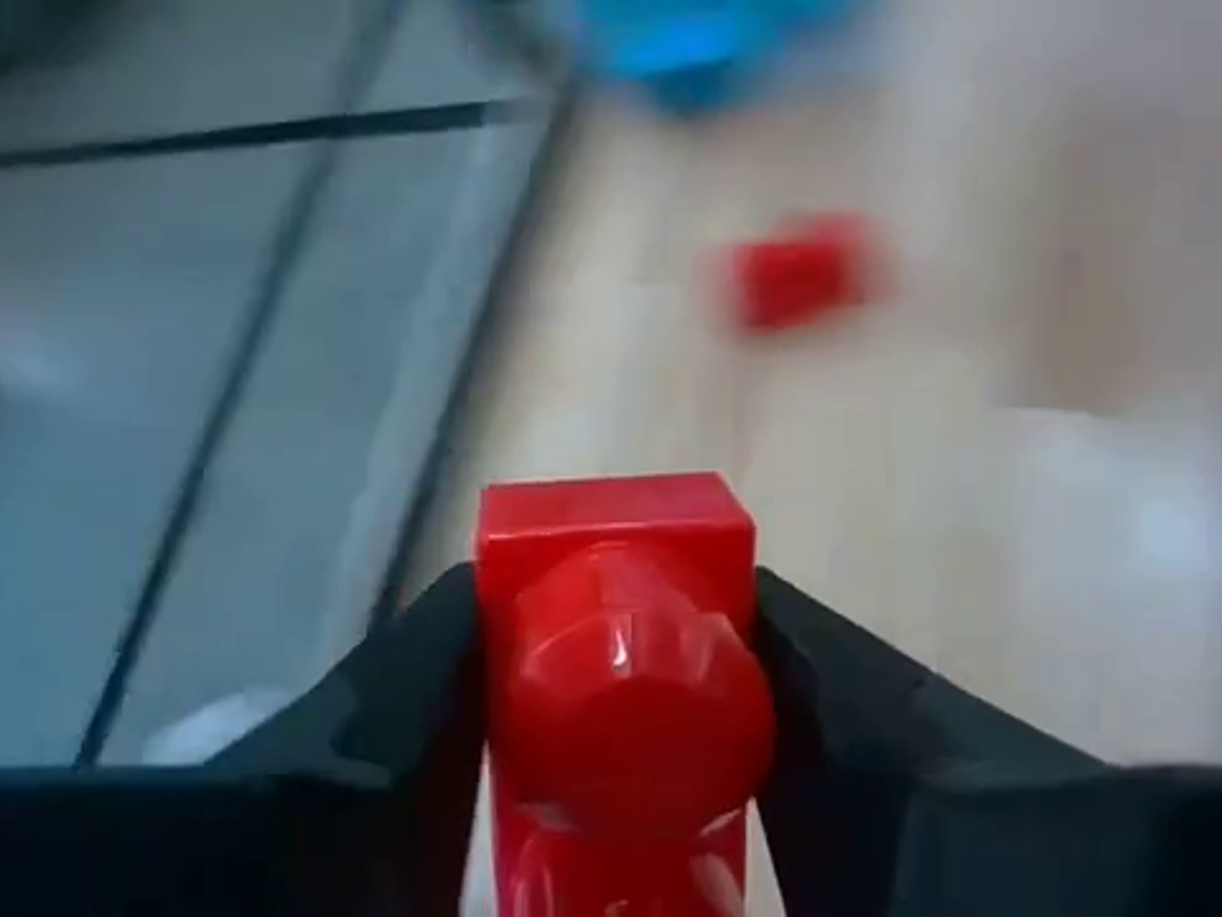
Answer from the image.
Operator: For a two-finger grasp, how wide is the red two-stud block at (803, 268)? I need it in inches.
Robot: The red two-stud block at (803, 268) measures 2 inches across.
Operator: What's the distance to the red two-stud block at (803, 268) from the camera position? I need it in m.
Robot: Relative to the camera, the red two-stud block at (803, 268) sits at a depth of 0.37 meters.
